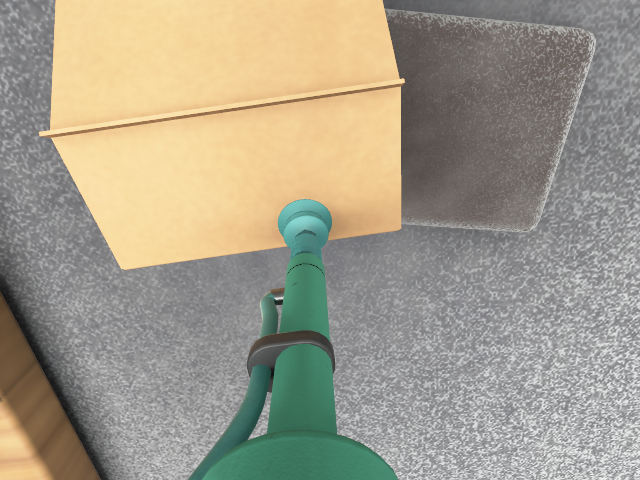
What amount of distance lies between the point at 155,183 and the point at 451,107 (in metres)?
0.228

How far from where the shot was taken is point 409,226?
14.65 inches

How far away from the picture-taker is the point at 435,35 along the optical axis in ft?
0.922

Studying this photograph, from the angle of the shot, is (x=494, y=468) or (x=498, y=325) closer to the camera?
(x=498, y=325)

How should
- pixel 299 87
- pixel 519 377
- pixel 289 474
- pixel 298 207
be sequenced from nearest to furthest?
1. pixel 289 474
2. pixel 299 87
3. pixel 298 207
4. pixel 519 377

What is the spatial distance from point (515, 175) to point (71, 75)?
12.72 inches

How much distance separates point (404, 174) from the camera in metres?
0.321

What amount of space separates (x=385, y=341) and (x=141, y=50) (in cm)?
35.2

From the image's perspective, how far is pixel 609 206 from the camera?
0.368 m

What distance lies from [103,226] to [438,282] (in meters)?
0.310

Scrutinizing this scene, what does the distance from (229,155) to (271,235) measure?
55 mm

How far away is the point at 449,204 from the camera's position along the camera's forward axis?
1.091 ft

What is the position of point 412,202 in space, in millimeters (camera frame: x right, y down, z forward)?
(81, -33, 331)

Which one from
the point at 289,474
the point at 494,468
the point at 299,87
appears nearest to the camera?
the point at 289,474

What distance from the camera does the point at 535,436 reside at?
19.25 inches

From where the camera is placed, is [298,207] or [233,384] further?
[233,384]

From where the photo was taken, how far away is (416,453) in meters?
0.496

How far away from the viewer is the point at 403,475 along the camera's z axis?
51.2 centimetres

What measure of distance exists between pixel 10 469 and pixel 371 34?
52.5 cm

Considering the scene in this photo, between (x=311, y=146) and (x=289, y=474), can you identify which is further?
(x=311, y=146)

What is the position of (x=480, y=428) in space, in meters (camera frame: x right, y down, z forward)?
(0.203, 0.239, 0.481)

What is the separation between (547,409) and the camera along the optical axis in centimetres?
47.1

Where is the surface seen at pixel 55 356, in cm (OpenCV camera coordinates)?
(-29.5, 13.0, 42.4)
